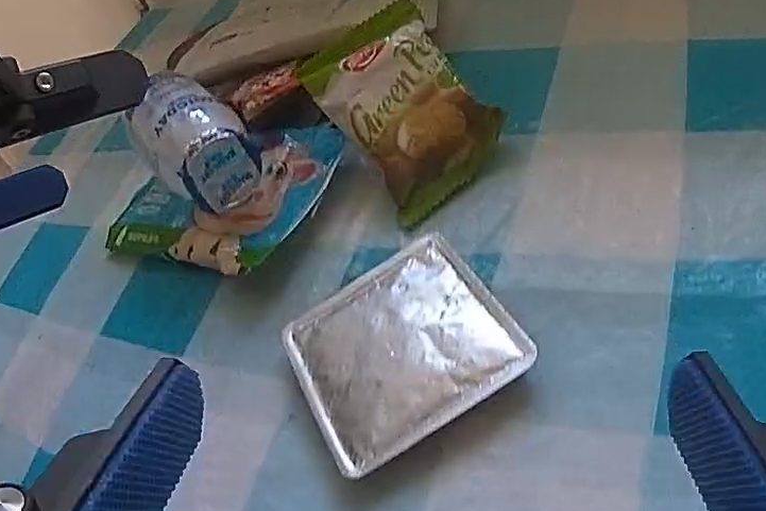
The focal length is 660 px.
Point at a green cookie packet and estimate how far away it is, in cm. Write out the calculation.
Pixel: (386, 82)
Edge pixels: (359, 143), (457, 75)
Span in pixels = √((457 − 359)² + (143 − 75)²) = 119 px
Physical span ≈ 4.4 cm
Distance from the camera = focal length × physical span / span in pixels = 660 × 4.4 / 119 = 24.4 cm
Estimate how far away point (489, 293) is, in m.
0.191
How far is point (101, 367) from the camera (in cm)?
23.5
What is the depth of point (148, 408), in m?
0.092
